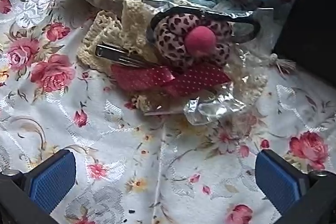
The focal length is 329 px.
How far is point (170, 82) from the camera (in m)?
0.17
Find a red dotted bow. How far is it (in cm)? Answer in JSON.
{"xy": [169, 75], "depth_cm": 17.2}
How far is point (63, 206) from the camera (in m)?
0.16
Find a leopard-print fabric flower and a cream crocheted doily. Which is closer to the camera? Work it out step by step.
Leopard-print fabric flower: pixel (191, 40), depth ≈ 16.4 cm
Cream crocheted doily: pixel (111, 38), depth ≈ 18.9 cm
Depths: 16.4 < 18.9
Closer to the camera: leopard-print fabric flower
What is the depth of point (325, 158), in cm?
18.0
